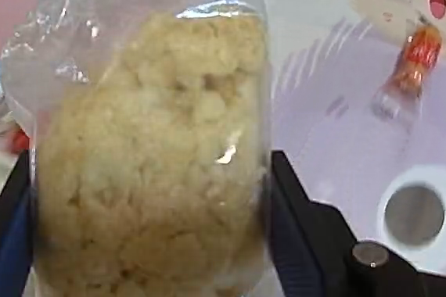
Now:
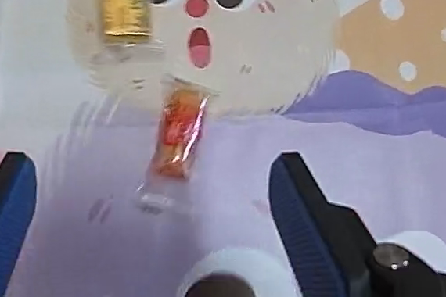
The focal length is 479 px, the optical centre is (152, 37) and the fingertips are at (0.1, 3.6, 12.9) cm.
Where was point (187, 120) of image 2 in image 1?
[430, 47]
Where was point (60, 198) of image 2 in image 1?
[308, 86]
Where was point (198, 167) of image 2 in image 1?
[426, 90]
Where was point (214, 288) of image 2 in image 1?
[416, 195]
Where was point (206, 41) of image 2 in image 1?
[443, 1]
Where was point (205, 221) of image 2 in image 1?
[422, 136]
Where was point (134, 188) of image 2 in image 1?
[374, 93]
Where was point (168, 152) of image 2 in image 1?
[410, 68]
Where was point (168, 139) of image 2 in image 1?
[414, 57]
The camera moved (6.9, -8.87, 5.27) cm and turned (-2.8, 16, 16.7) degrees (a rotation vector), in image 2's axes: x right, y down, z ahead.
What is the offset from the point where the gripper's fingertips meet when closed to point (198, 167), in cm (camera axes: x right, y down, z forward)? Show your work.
In image 1: (426, 90)
Lens distortion: noticeable, but triangulation still works here
With the camera's turn undone = (426, 90) rotated by (2.8, -16, -16.7) degrees = (271, 8)
Parallax in y = 8 - 167 = -159 px
Pixels from centre = 8 - 37 = -29 px
Depth = (focal length * move down - pixels from centre * move ahead) / parallax = (479 * (-8.87) - (-29) * 5.27) / (-159) = (-4248.73 - (-152.83)) / (-159) = -4095.9 / (-159) = 25.8 cm
Right of the camera ~ 2.5 cm
Down from the camera ~ 7.3 cm
Offset = (right, down, depth) - fingertips = (2.5, 7.3, 25.8) - (0.1, 3.6, 12.9) = (2.4, 3.7, 12.9) cm
Between the fingers? no
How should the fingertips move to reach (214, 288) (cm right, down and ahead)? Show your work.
In image 1: (416, 195)
Lens distortion: too large to triangulate
Estimated depth ~ 22.4 cm
Right of the camera ~ 3.2 cm
Down from the camera ~ 13.1 cm
Offset = (right, down, depth) - fingertips = (3.2, 13.1, 22.4) - (0.1, 3.6, 12.9) = (3.1, 9.5, 9.5) cm
Between the fingers? no
